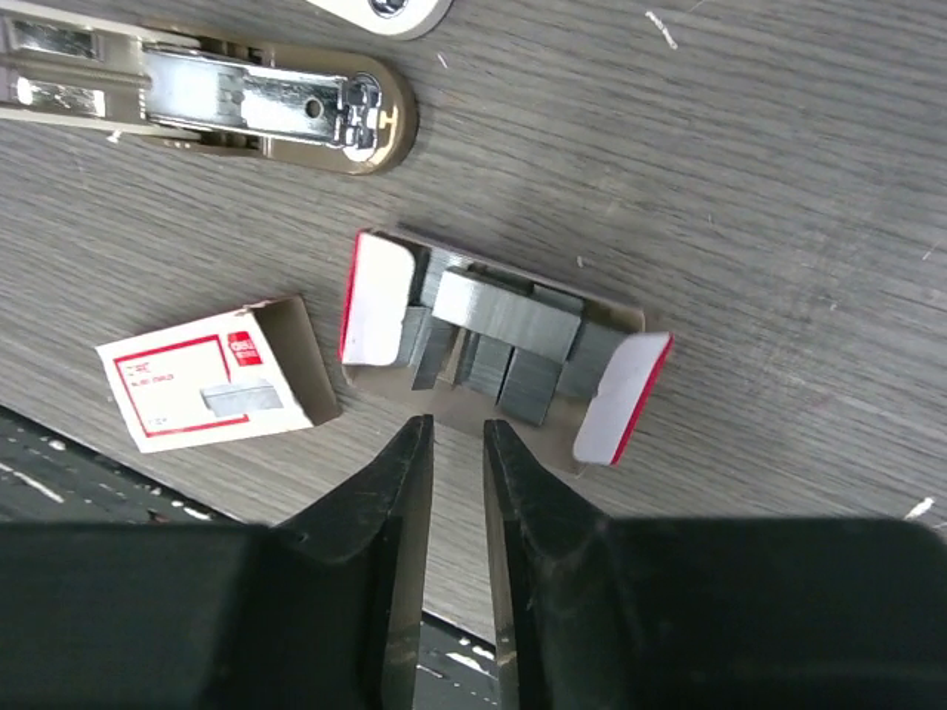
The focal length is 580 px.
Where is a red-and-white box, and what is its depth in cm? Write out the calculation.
Location: (241, 373)
Endpoints: (201, 320), (234, 438)
Size in pixels = sqrt((234 - 201)^2 + (438 - 320)^2) = 123 px
Actual size ≈ 3.6 cm
Depth = focal length * actual size / size in pixels = 580 * 3.6 / 123 = 17.0 cm
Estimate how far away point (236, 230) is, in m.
0.17
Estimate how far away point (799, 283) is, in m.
0.13
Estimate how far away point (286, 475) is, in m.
0.19
